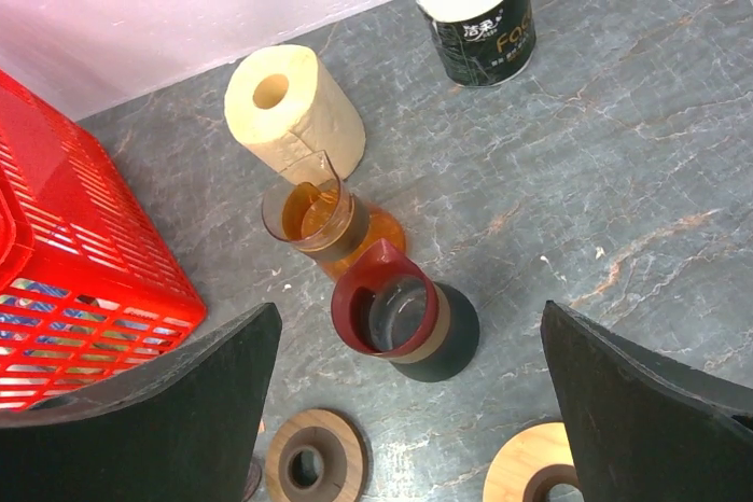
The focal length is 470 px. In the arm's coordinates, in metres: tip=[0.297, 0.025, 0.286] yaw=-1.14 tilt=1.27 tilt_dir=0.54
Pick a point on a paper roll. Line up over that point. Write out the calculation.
Paper roll: pixel (291, 113)
Where the gripper would land: (518, 389)
Error right in the picture: about -0.172 m
Error up in the picture: about 0.243 m
Picture right, in the arm's axes = (cos(yaw), sin(yaw)) = (cos(-1.14), sin(-1.14)) = (0.418, -0.909)
Picture up, in the arm's axes = (-sin(yaw), cos(yaw)) = (0.909, 0.418)
Move = error right * picture right + error up * picture up = -0.172 * (0.418, -0.909) + 0.243 * (0.909, 0.418) = (0.149, 0.258) m
New position = tip + move = (0.297, 0.025) + (0.149, 0.258) = (0.446, 0.283) m
Distance to move = sqrt(0.149^2 + 0.258^2) = 0.298 m
Lined up before moving (within 0.02 m)? 0.298 >= 0.02, so no
